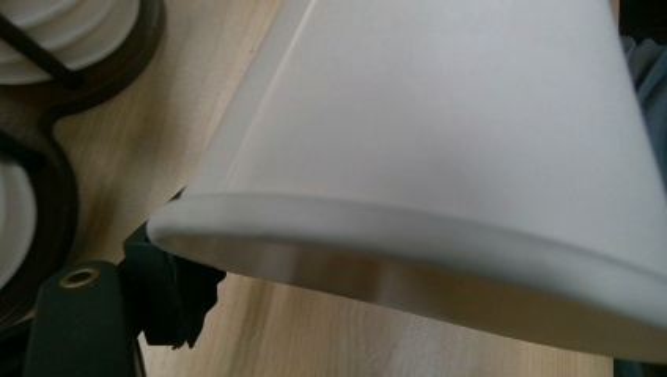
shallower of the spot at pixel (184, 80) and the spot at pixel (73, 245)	the spot at pixel (73, 245)
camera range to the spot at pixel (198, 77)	17 cm
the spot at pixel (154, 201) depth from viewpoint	15 cm
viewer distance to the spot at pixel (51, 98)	14 cm
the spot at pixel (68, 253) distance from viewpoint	14 cm
